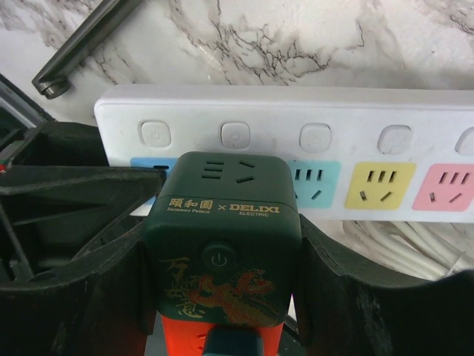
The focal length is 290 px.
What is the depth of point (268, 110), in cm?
14.9
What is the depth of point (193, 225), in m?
0.10
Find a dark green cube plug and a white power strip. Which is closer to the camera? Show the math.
Dark green cube plug: at (223, 233), depth ≈ 10.5 cm
White power strip: at (371, 153), depth ≈ 15.9 cm
Depths: 10.5 < 15.9
Closer to the camera: dark green cube plug
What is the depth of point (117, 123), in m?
0.15
